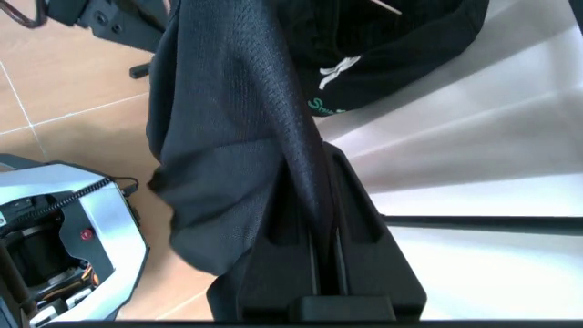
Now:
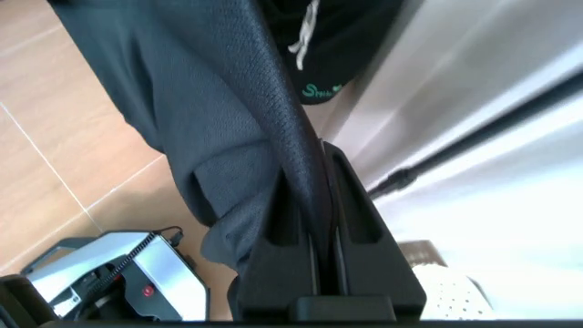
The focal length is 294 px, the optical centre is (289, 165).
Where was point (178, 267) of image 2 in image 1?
[124, 219]
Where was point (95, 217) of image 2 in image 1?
[40, 136]
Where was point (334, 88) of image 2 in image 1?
[338, 110]
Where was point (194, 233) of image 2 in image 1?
[145, 186]
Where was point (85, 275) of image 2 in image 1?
[18, 200]
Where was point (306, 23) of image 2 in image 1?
[348, 59]
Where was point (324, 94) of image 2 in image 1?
[327, 111]
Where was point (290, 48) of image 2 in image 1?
[321, 70]
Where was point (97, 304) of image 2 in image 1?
[23, 232]
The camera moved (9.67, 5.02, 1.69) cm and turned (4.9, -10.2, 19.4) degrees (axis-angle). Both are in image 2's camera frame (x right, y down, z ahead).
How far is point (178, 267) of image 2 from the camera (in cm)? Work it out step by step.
Match in image 1: (124, 219)
Lens distortion: small
Without the rotation = (124, 219) rotated by (-4.9, 10.2, -19.4) degrees = (212, 281)
Parallax in x = 212 - 178 = 34 px
Pixels from centre = 212 - 289 = -77 px
Depth = (focal length · move right - pixels from centre · move ahead) / parallax = (294 · 9.67 - (-77) · 1.69) / 34 = (2842.98 - (-130.13)) / 34 = 2973.11 / 34 = 87.4 cm
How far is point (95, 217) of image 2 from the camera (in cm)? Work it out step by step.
Match in image 1: (40, 136)
Lens distortion: small
Without the rotation = (40, 136) rotated by (-4.9, 10.2, -19.4) degrees = (125, 229)
Parallax in x = 125 - 95 = 30 px
Pixels from centre = 125 - 289 = -164 px
Depth = (focal length · move right - pixels from centre · move ahead) / parallax = (294 · 9.67 - (-164) · 1.69) / 30 = (2842.98 - (-277.16)) / 30 = 3120.14 / 30 = 104.0 cm
